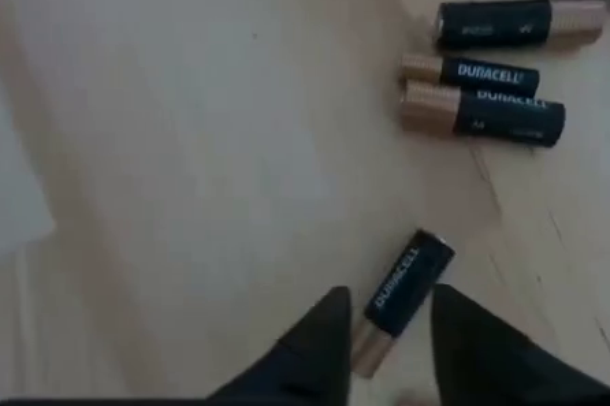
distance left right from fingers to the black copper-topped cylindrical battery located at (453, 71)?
Right 2.3 cm
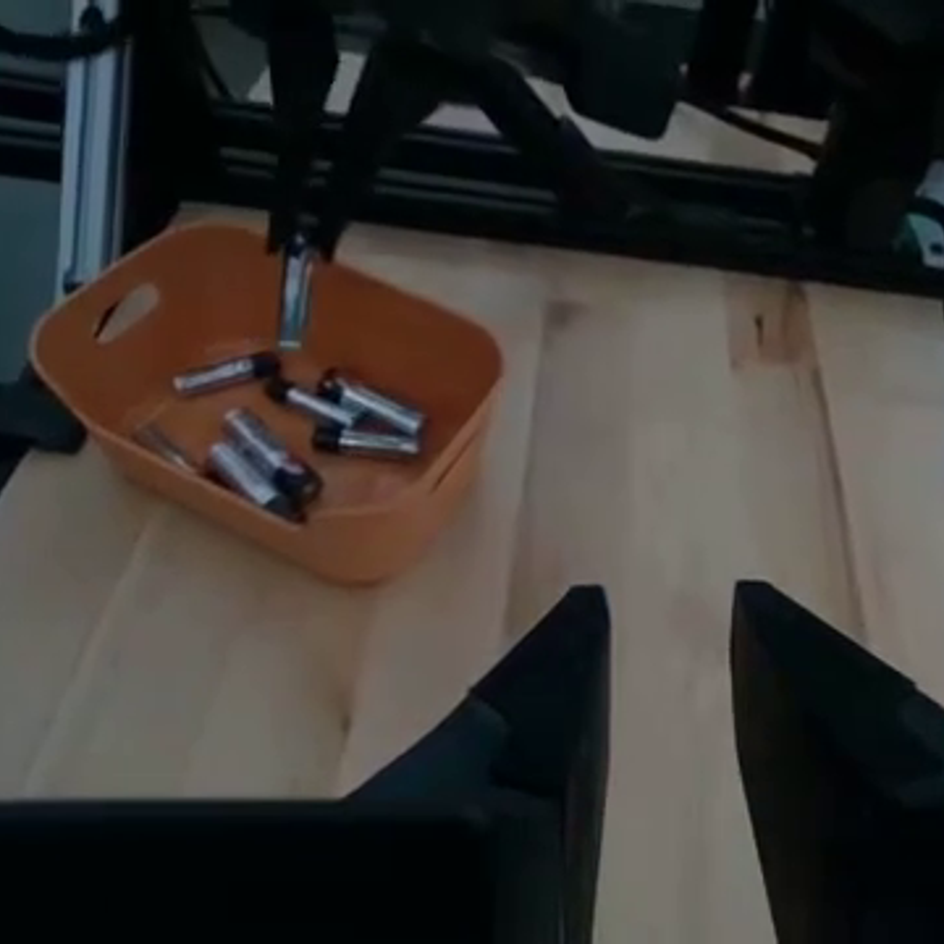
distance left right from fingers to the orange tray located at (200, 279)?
Left 16.3 cm
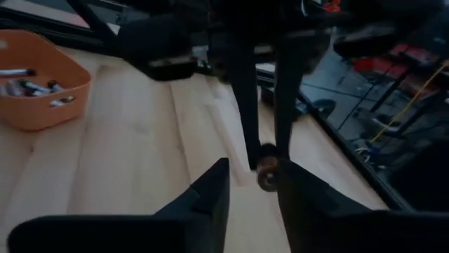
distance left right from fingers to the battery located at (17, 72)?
Left 32.1 cm
